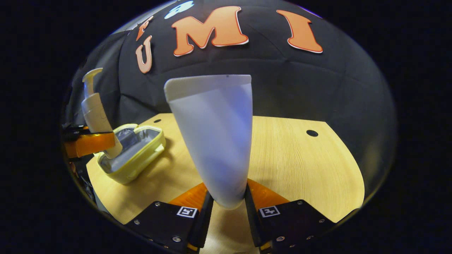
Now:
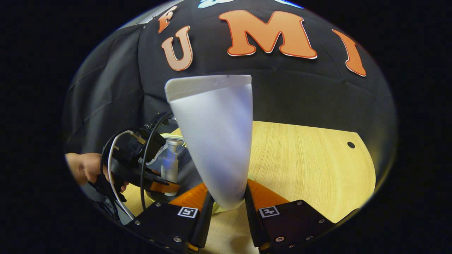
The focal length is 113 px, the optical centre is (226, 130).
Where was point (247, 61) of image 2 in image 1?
[188, 58]
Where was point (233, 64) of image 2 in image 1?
[179, 62]
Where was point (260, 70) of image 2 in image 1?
[198, 64]
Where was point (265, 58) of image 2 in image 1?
[201, 53]
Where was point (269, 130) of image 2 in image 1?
hidden
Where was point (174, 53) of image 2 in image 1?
[142, 58]
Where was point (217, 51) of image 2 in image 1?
[167, 54]
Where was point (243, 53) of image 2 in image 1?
[184, 52]
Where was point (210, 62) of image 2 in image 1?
[163, 64]
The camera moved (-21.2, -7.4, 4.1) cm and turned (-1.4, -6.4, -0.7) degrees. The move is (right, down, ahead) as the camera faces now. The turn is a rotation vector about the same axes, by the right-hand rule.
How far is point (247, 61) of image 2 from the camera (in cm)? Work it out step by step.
Match in image 1: (188, 58)
Lens distortion: too large to triangulate
Depth by eye ≈ 37.1 cm
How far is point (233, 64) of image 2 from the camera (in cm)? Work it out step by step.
Match in image 1: (179, 62)
Lens distortion: too large to triangulate
Depth by eye ≈ 39.9 cm
